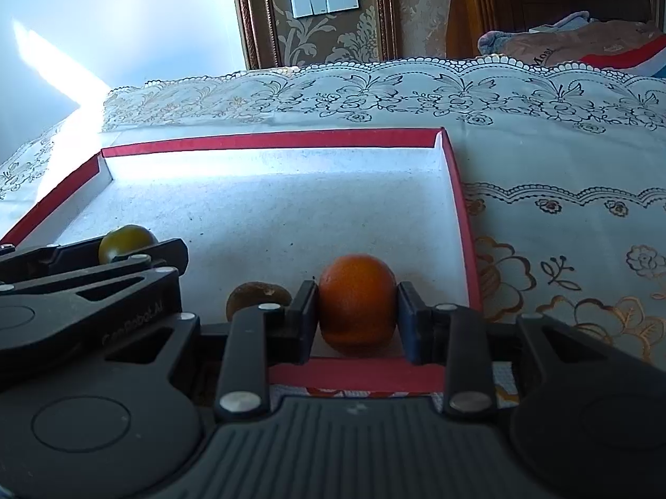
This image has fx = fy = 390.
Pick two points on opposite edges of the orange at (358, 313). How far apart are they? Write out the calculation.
Actual size ≈ 3.6 cm
Edge pixels: (358, 254), (358, 355)
Size in the image = 355 - 254 = 101 px
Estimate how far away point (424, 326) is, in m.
0.099
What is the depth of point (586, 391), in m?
0.052
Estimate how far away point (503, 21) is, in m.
1.054
